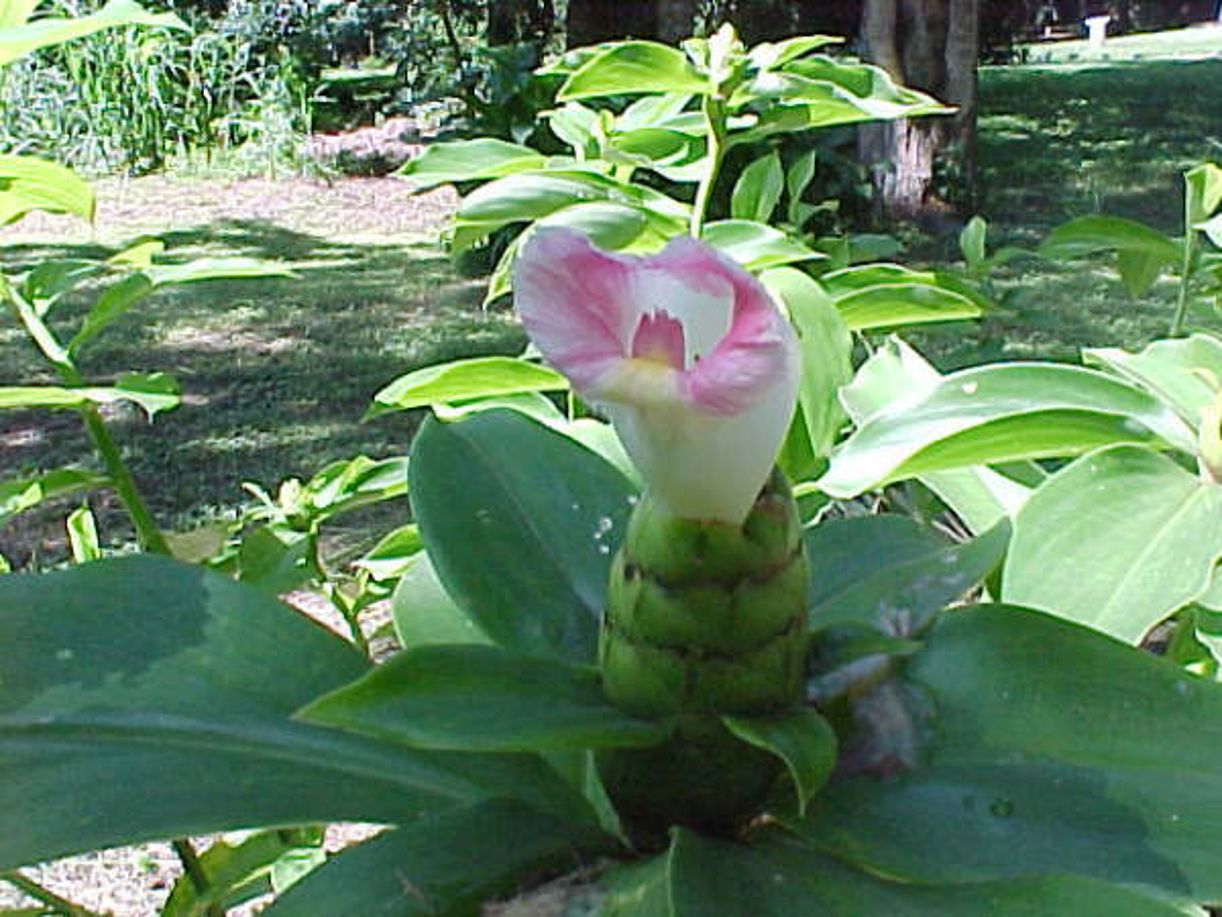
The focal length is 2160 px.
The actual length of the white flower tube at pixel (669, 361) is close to 6 cm.
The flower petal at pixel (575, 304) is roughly 2 cm across.
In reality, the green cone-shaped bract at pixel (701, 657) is 4 cm wide.
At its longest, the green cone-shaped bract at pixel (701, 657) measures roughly 7 cm.
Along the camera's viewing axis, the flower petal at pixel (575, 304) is 41 cm out.
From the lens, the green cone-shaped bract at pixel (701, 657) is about 42 cm away.
